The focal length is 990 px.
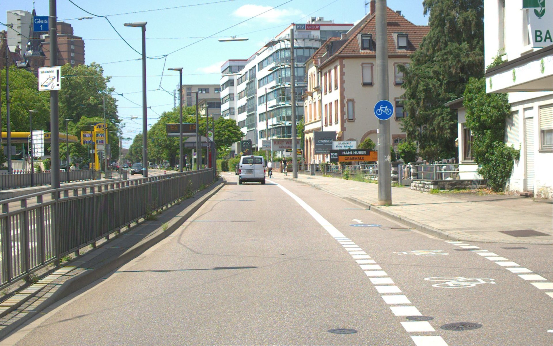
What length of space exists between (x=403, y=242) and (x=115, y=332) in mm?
9712

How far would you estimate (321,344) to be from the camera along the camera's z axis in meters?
7.95

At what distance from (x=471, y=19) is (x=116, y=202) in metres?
41.5

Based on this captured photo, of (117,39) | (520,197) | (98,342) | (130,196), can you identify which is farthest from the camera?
(117,39)

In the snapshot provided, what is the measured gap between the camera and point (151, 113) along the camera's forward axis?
23871 millimetres

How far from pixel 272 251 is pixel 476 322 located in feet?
22.4

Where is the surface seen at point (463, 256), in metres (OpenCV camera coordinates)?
(2.75, 1.26, 14.39)

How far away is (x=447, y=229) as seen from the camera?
64.6 ft

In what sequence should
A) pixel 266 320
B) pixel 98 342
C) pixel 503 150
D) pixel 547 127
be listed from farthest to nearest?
pixel 503 150
pixel 547 127
pixel 266 320
pixel 98 342

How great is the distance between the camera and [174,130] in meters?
49.1

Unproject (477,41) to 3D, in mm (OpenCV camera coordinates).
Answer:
(11350, -7084, 55181)

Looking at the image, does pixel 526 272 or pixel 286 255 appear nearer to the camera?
pixel 526 272

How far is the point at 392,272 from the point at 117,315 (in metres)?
4.37

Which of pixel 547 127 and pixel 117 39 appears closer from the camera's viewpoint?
pixel 547 127

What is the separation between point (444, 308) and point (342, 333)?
149 cm

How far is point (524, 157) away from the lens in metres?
31.6

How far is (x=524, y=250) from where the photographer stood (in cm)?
1512

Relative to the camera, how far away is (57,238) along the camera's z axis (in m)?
11.9

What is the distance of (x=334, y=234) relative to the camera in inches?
783

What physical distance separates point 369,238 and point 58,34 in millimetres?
7983

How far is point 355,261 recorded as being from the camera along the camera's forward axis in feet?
45.2

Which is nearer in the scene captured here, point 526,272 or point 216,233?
point 526,272

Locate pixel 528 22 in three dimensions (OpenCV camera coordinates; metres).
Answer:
(8.02, -4.61, 31.21)
